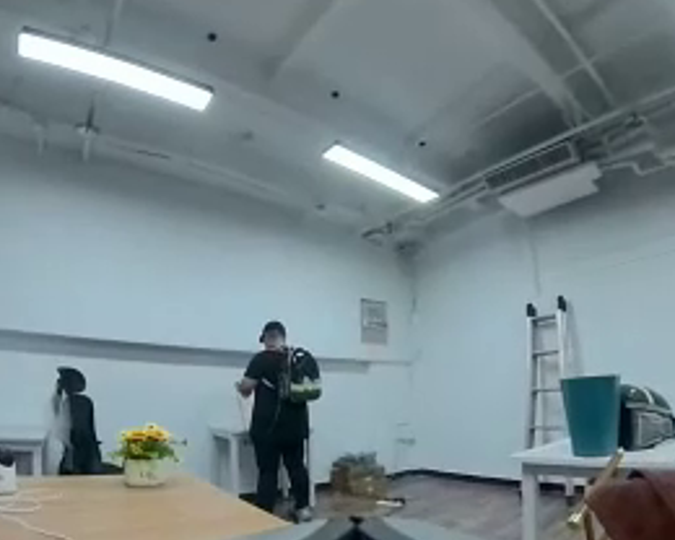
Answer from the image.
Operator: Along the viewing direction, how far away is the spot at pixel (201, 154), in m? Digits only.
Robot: 3.41
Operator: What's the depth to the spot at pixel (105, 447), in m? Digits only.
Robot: 2.74
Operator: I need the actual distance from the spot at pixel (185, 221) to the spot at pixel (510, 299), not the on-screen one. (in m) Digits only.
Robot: 3.45
